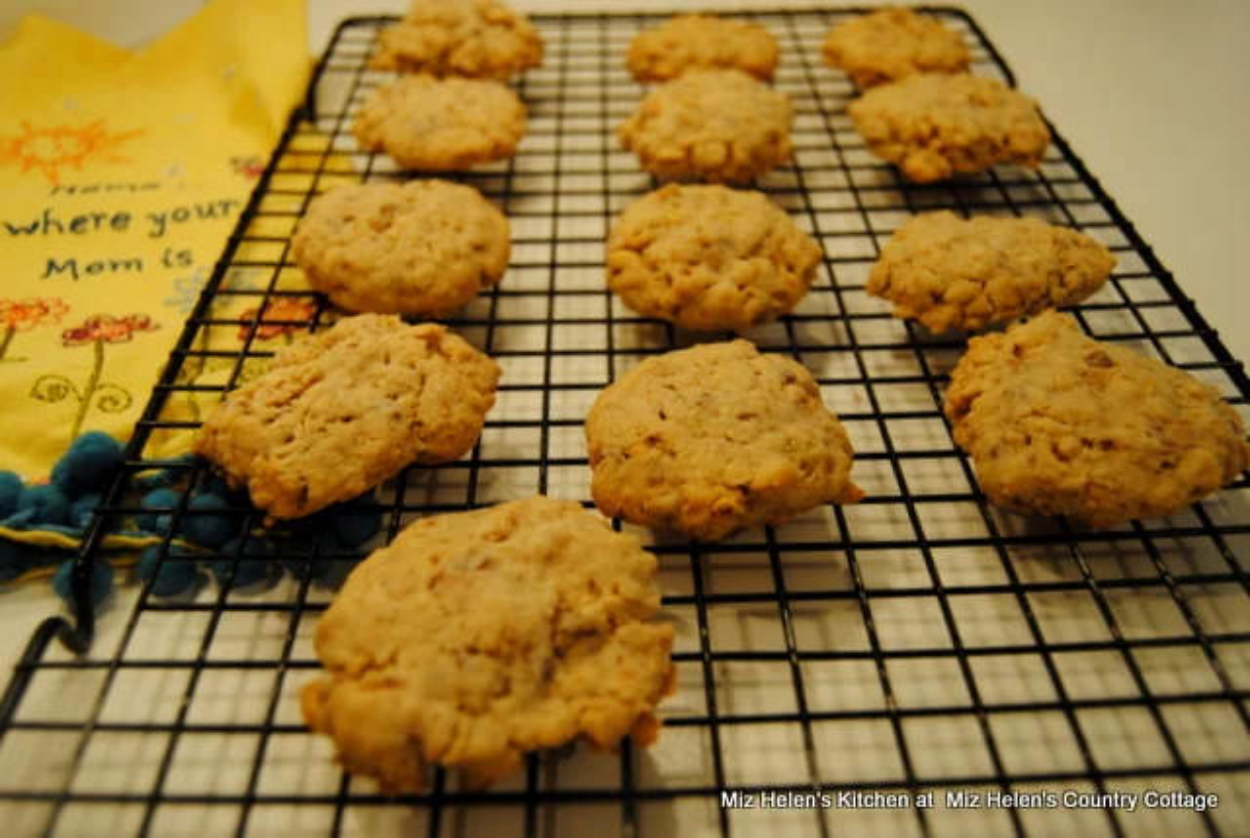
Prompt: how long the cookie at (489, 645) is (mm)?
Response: About 68 millimeters

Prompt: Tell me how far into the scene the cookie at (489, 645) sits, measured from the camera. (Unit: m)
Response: About 0.223 meters

